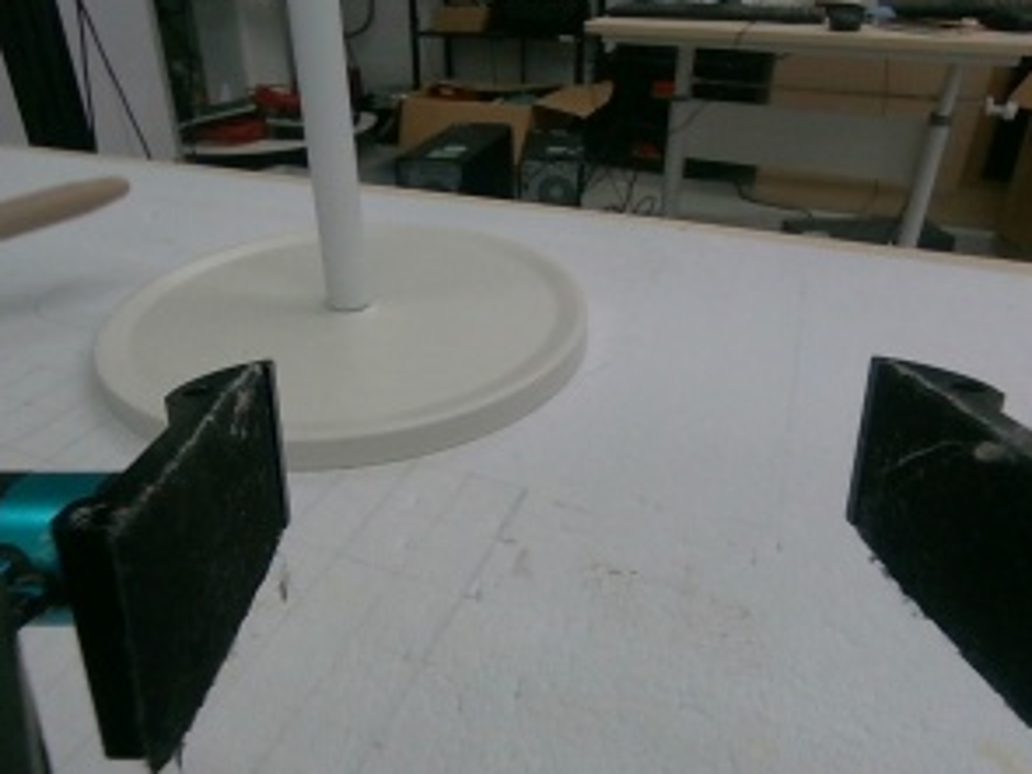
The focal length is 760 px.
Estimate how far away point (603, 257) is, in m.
0.414
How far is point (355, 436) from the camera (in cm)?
24.9
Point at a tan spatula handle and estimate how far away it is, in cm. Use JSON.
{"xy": [8, 218], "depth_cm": 33.3}
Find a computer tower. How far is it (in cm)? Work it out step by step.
Position in the image: (554, 155)
Opposite edges: (522, 164), (581, 170)
Apparent size = √((581 - 522)² + (170 - 164)²) = 59 px
Real size ≈ 14.3 cm
Depth = focal length × real size / apparent size = 760 × 14.3 / 59 = 184.2 cm
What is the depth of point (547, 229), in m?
0.452
